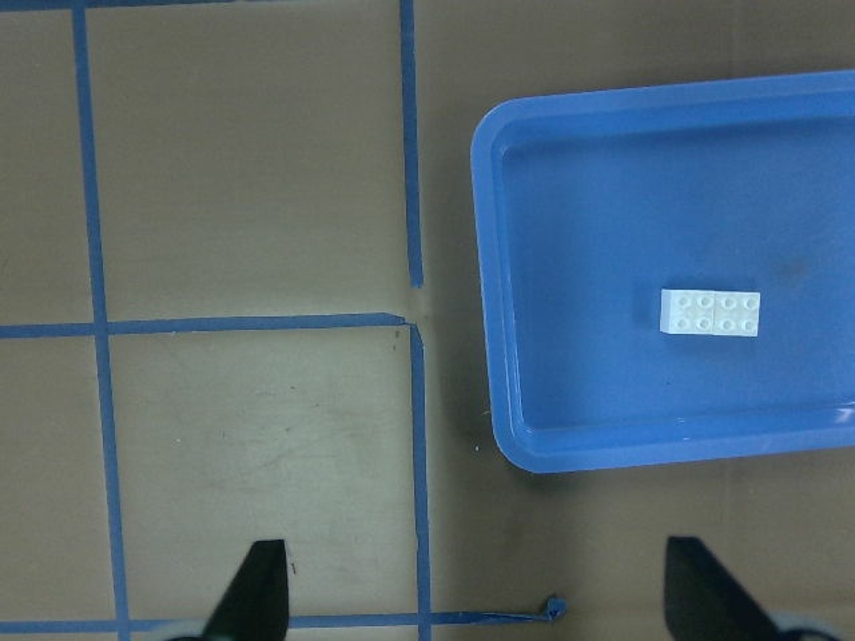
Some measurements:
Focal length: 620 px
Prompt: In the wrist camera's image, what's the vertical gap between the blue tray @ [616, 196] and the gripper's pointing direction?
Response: 11.9 cm up

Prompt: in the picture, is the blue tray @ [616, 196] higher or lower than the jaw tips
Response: higher

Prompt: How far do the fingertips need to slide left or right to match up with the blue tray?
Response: 12.6 cm to the right

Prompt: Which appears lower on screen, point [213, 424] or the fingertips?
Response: the fingertips

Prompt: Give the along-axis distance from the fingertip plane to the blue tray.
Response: 31.5 cm

